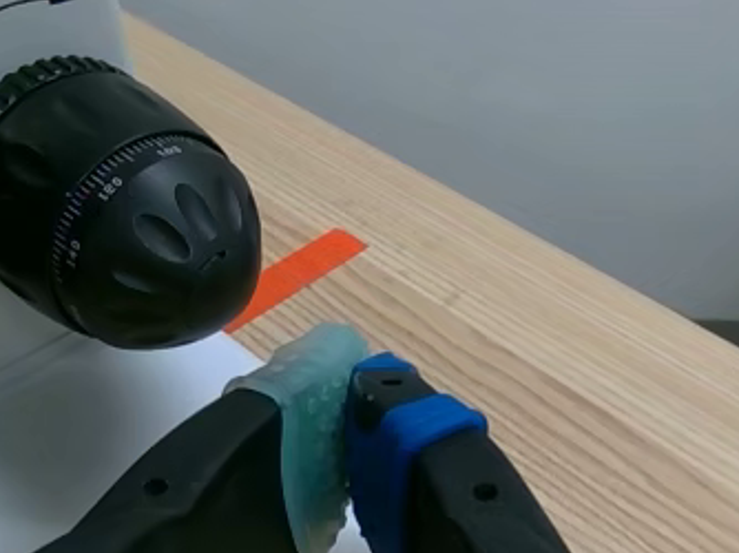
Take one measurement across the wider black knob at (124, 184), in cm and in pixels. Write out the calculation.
True size ≈ 5.2 cm
Opposite edges: (33, 306), (178, 113)
Size in pixels = √((178 − 33)² + (306 − 113)²) = 241 px
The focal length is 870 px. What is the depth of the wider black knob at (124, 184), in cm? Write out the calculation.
Depth = focal length × true size / size in pixels = 870 × 5.2 / 241 = 18.8 cm
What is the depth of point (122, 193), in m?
0.173
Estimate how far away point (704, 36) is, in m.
1.059
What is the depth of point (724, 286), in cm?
133.0
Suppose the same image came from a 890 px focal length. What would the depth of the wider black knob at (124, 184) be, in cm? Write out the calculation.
Depth = focal length × true size / size in pixels = 890 × 5.2 / 241 = 19.2 cm
